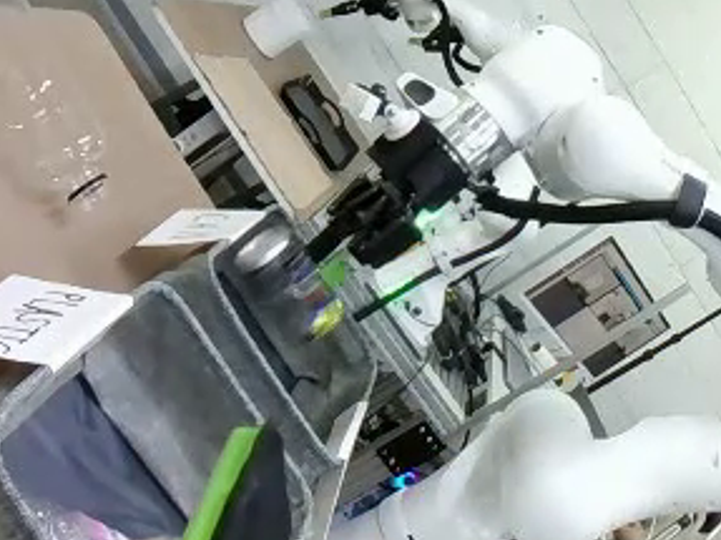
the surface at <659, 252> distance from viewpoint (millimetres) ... 3368
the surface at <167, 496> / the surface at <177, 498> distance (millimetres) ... 9
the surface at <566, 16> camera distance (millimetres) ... 3399
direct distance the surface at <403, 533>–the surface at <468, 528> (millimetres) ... 73
